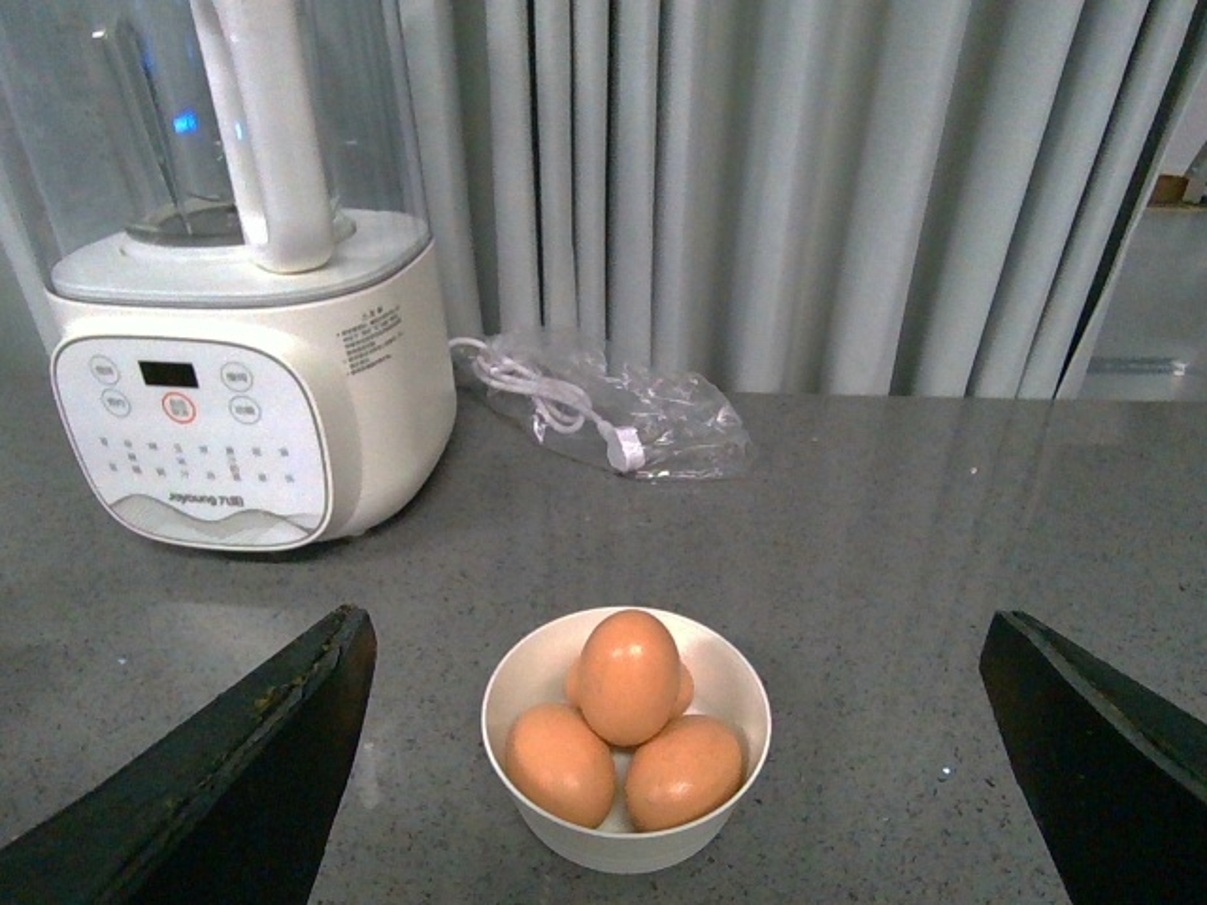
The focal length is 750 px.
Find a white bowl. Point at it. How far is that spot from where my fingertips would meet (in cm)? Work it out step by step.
Where the fingertips would meet: at (664, 631), depth: about 10.0 cm
White bowl: at (525, 679), depth: about 33.7 cm
Forward = object depth - fingertip depth = 33.7 - 10.0 = 23.7 cm
Right of the fingertips: about -4.4 cm
Down from the fingertips: about 7.5 cm
Distance = sqrt(forward^2 + right^2 + down^2) = sqrt(23.7^2 + (-4.4)^2 + 7.5^2) = 25.2 cm
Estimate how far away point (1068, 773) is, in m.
0.08
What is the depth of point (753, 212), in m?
0.61
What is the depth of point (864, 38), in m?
0.55
